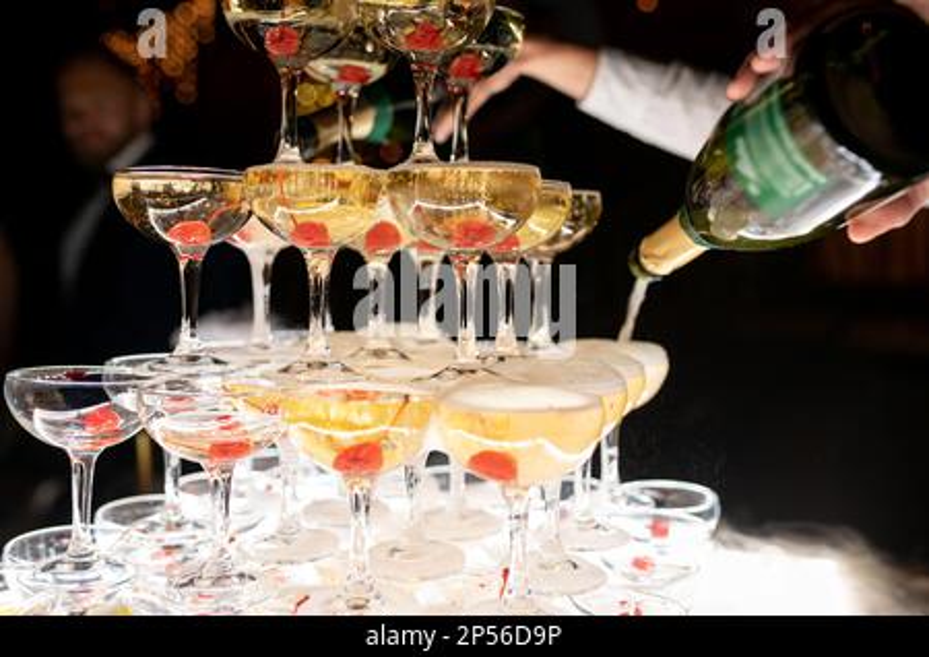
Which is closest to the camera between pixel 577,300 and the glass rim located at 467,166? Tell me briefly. Looks like the glass rim located at 467,166.
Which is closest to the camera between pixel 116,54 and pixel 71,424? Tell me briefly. Looks like pixel 71,424.
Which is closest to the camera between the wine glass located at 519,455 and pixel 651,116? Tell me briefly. Looks like the wine glass located at 519,455.
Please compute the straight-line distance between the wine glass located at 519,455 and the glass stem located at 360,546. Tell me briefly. About 13.6 cm apart.
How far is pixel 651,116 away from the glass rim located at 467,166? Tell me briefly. It comes to 41.7 cm.
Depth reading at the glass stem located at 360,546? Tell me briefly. Roughly 96.0 cm.
